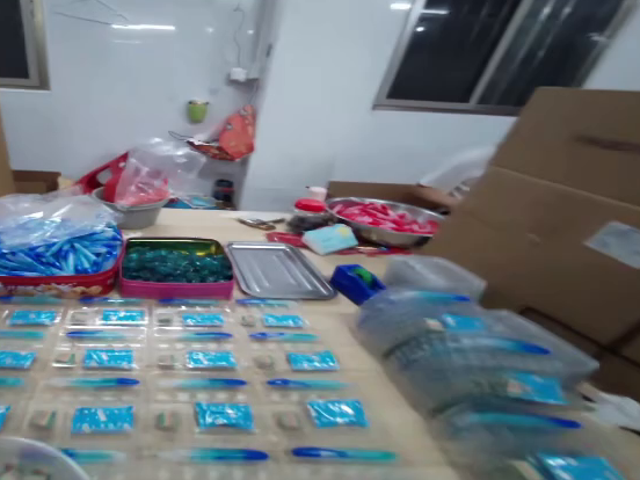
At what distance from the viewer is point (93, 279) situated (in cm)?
62.8

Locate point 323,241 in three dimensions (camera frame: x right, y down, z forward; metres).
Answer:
(-0.003, 0.004, 1.122)

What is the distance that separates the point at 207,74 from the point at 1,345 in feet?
6.43

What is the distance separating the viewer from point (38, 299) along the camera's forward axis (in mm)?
569

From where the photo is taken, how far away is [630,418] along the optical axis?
2.586 feet

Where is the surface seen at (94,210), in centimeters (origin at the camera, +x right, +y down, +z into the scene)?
(-55.0, -9.7, 79.3)

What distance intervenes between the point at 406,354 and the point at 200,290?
36.2 cm

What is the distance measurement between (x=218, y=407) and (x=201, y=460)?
0.08 m

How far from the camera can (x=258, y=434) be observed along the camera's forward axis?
48.7cm

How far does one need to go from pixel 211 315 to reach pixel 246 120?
4.865ft

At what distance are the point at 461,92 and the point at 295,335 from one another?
2.52m

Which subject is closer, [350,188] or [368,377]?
[368,377]

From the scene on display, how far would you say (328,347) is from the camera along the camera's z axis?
707mm

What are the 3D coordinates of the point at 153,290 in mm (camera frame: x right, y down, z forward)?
(-315, 139, 669)

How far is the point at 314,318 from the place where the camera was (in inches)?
30.72

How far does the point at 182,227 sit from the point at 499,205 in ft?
2.43

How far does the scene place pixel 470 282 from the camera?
91.6 cm

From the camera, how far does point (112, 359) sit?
1.634 feet

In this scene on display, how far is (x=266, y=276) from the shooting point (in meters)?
0.90
